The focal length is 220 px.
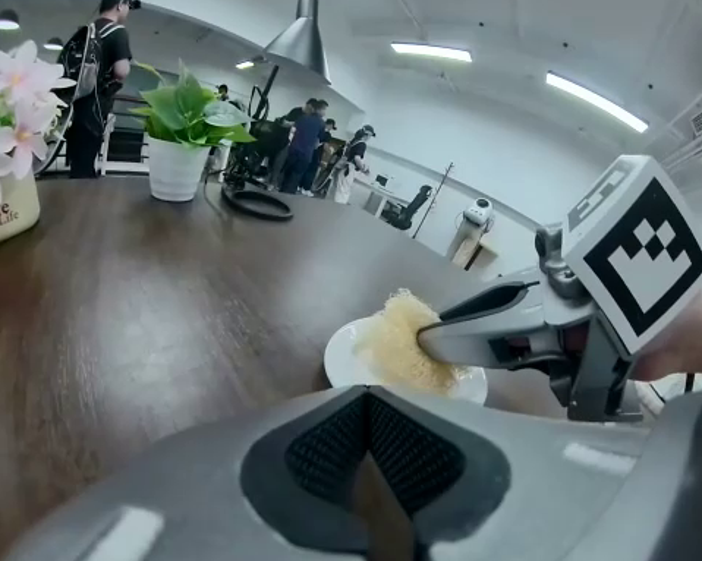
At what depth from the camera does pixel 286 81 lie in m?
3.368

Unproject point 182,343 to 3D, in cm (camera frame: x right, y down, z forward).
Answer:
(-11.6, 4.3, 13.0)

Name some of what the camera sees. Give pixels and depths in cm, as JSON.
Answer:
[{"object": "plate", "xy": [348, 359], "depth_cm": 15.9}, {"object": "scrubber", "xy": [400, 339], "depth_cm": 16.8}]

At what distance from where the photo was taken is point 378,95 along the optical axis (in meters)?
3.733

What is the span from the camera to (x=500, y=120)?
265.8cm

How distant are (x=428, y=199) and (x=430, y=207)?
5.41 inches

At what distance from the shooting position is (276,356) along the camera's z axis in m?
0.156

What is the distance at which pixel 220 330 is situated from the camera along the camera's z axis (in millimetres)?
154

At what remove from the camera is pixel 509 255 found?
2.986 meters

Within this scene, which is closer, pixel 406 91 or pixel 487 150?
pixel 487 150

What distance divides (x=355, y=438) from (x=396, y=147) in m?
4.582

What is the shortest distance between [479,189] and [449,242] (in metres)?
1.020

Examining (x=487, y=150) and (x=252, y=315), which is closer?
(x=252, y=315)

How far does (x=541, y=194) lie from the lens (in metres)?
2.550

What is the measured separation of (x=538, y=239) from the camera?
0.123 metres

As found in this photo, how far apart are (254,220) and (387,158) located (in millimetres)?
4315

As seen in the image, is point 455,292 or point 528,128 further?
point 528,128

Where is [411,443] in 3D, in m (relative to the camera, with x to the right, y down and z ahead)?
(0.023, 0.063, 0.073)
